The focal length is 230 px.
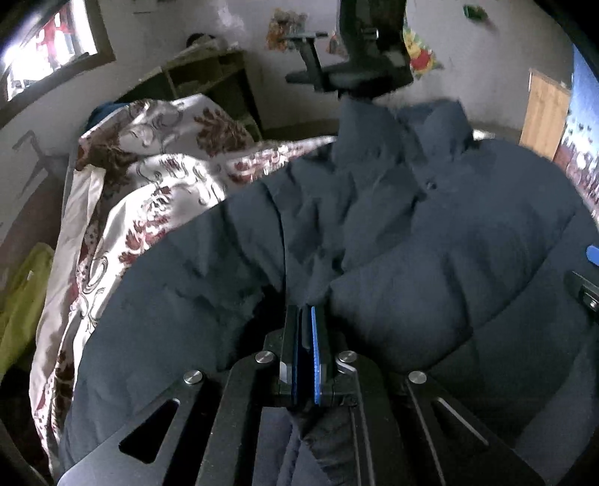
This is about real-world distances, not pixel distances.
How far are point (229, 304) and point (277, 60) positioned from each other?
67.79 inches

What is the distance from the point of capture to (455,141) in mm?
250

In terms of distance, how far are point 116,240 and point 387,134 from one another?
17.62 inches

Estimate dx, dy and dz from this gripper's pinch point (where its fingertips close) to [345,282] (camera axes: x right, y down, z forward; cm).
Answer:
(2.8, -1.6, 0.6)

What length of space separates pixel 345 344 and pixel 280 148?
0.378m

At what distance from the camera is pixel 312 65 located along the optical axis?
655mm

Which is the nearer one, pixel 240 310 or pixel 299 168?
pixel 240 310

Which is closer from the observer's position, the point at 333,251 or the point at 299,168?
the point at 333,251

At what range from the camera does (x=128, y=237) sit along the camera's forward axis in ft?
0.967

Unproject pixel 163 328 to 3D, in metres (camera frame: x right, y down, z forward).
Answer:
(-0.107, 0.060, 0.150)

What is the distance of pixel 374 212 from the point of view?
23.7 centimetres

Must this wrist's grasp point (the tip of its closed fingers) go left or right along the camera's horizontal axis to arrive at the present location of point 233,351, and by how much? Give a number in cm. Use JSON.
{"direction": "left", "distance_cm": 4.7}

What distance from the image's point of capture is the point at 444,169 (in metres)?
0.254

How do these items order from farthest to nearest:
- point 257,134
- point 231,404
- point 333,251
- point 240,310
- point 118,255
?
1. point 257,134
2. point 118,255
3. point 333,251
4. point 240,310
5. point 231,404

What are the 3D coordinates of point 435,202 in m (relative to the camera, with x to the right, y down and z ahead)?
(0.154, -0.056, 0.223)

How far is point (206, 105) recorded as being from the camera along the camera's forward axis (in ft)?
1.277

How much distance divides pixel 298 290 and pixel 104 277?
30.5 cm

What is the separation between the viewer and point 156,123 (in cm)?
30.4

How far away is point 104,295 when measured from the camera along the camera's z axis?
23.9 cm

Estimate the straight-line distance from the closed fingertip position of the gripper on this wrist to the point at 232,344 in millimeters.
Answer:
62

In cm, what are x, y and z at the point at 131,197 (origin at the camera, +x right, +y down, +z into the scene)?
(-28.3, -9.1, 30.1)

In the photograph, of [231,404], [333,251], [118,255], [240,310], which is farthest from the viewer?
[118,255]

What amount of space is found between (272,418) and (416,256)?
138mm

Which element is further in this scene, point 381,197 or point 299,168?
point 299,168

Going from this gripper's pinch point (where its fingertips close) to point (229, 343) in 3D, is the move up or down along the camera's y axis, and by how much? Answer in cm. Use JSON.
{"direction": "down", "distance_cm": 3.1}

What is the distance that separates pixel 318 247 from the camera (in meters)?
0.240

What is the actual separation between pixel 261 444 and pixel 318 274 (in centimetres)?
15.5
